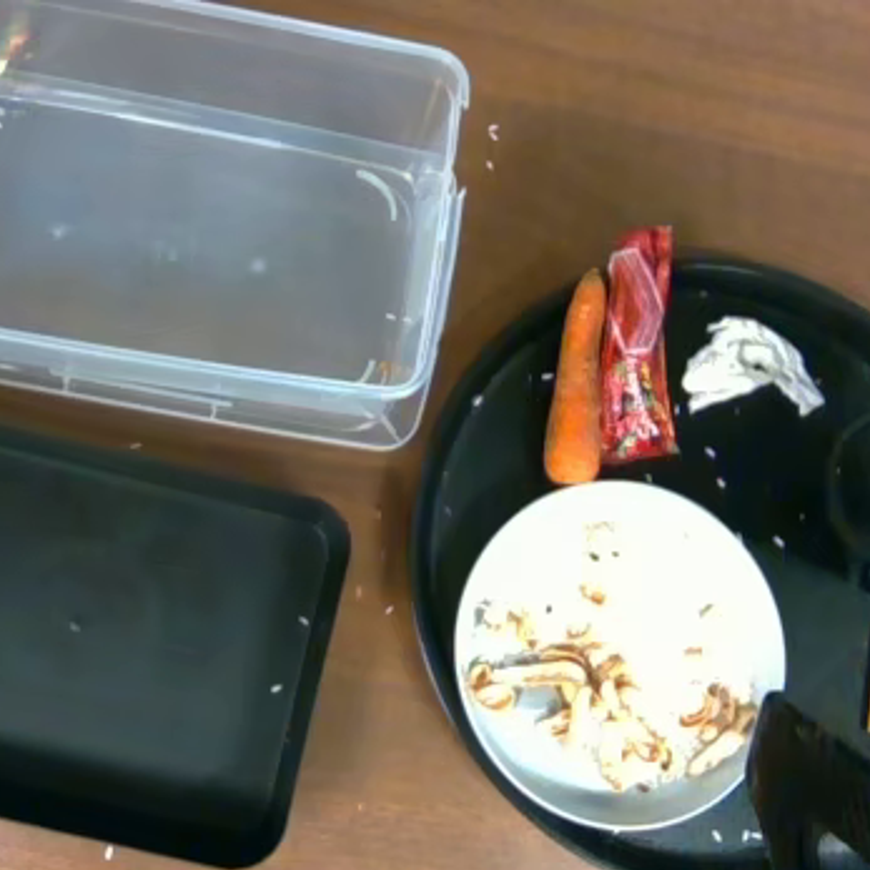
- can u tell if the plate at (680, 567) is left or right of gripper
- Should be right.
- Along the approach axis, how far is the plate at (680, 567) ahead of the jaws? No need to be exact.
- I'd say 32 centimetres.
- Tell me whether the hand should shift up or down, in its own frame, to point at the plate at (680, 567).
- Shift down.
